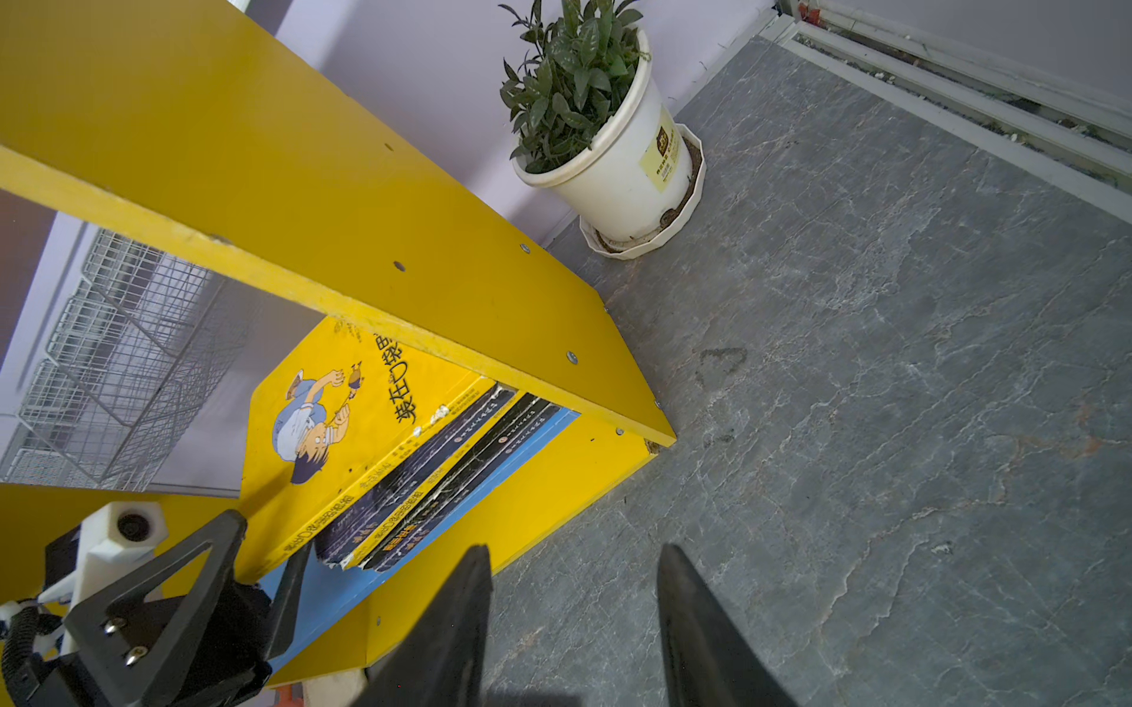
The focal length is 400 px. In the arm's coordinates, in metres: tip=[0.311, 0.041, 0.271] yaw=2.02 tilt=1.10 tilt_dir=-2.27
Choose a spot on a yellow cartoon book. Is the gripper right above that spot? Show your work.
Yellow cartoon book: at (359, 396)
Spot straight below the gripper: (808, 562)
Gap right in the picture ~ -0.204 m
Gap up in the picture ~ 0.096 m
Picture right, in the arm's axes = (cos(yaw), sin(yaw)) = (cos(2.02), sin(2.02)) = (-0.434, 0.901)
Picture up, in the arm's axes = (-sin(yaw), cos(yaw)) = (-0.901, -0.434)
Move = gap right * picture right + gap up * picture up = -0.204 * (-0.434, 0.901) + 0.096 * (-0.901, -0.434) = (0.002, -0.225) m
New position = tip + move = (0.311, 0.041) + (0.002, -0.225) = (0.313, -0.184) m
Length of the move = sqrt(0.002**2 + (-0.225)**2) = 0.225 m
Lined up (within 0.02 m)? 0.225 >= 0.02, so no
